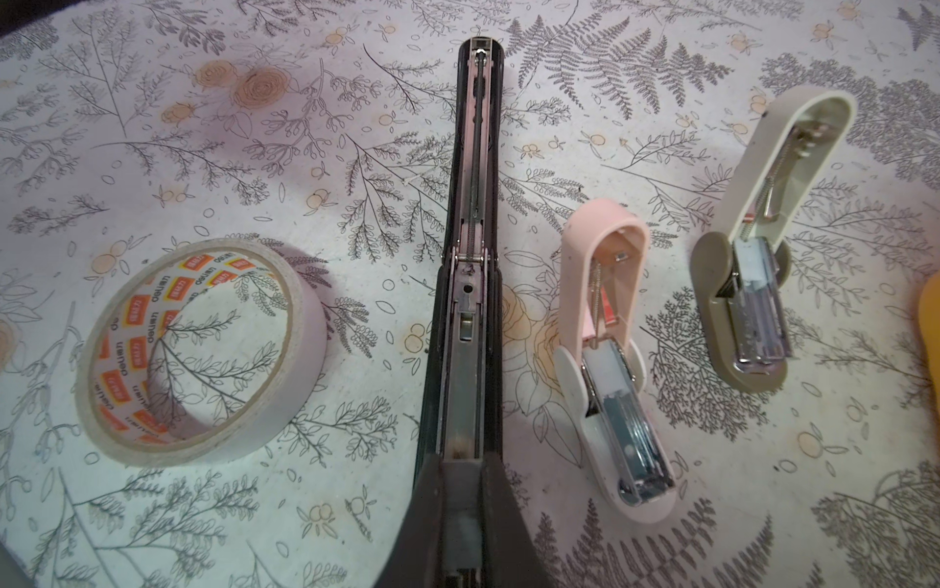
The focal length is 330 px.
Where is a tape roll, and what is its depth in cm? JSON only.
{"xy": [187, 390], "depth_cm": 15.2}
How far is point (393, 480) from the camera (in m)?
0.135
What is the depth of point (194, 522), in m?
0.132
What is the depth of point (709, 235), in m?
0.154
